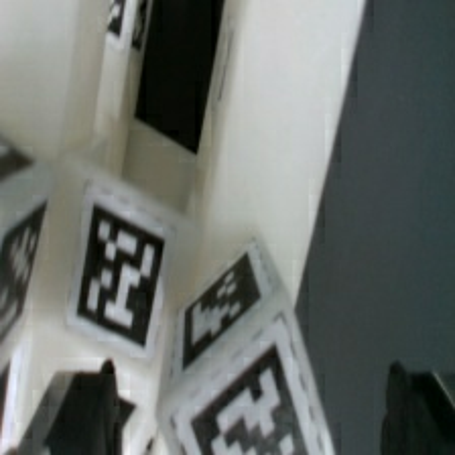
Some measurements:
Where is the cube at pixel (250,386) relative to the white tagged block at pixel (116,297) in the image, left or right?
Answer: Right
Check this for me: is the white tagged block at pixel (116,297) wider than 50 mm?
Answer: No
